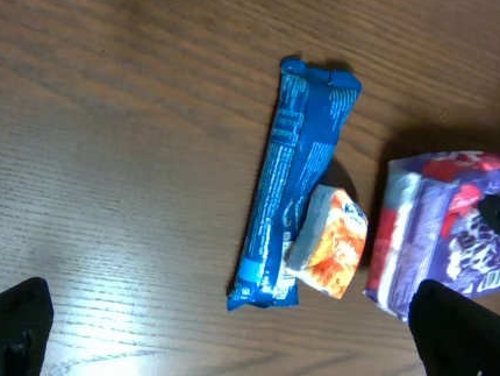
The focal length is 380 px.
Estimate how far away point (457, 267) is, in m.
0.299
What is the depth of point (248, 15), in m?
0.266
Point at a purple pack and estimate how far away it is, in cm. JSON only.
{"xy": [436, 243], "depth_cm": 28.4}
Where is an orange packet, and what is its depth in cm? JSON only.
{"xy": [330, 242], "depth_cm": 27.4}
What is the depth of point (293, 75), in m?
0.274
